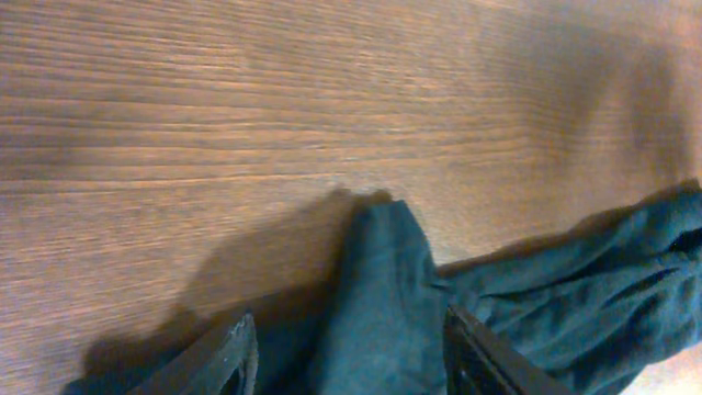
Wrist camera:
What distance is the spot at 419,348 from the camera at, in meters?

0.201

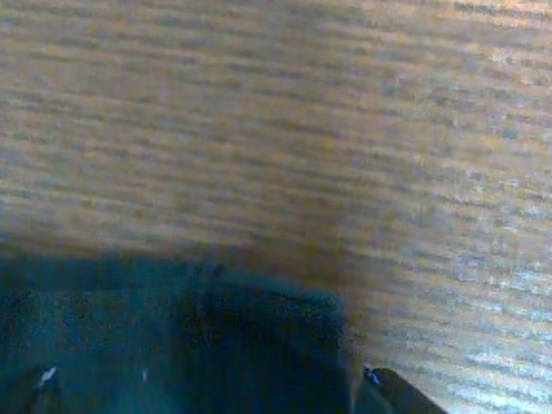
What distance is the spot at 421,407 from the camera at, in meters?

0.081

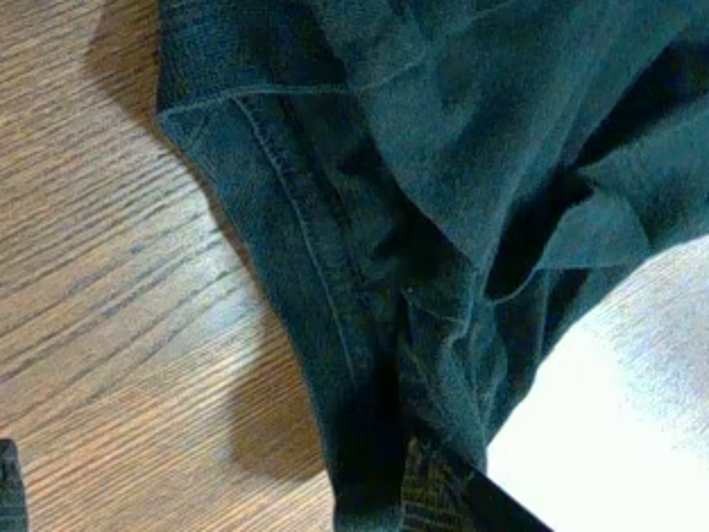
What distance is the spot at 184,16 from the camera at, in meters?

0.132

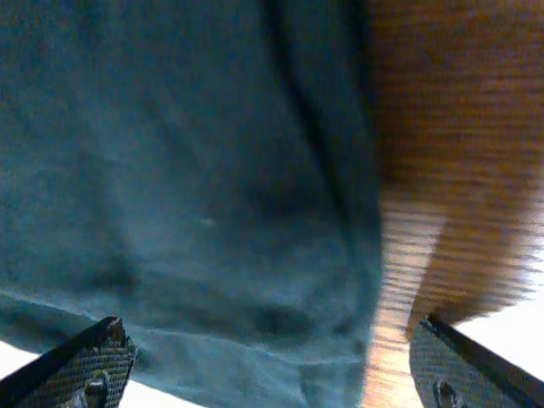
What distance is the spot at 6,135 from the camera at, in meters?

0.111

